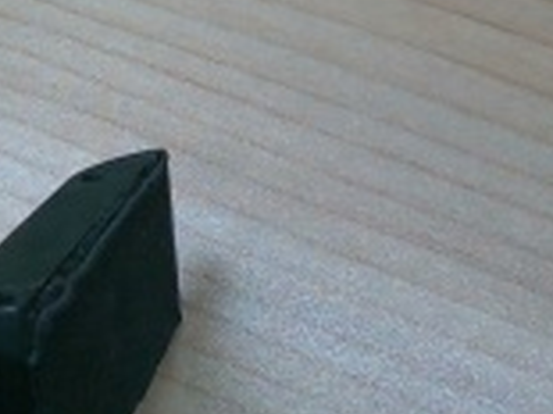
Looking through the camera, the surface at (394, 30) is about 12.3 cm away.
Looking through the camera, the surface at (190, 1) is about 13.1 cm away.
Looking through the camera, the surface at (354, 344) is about 10.4 cm away.
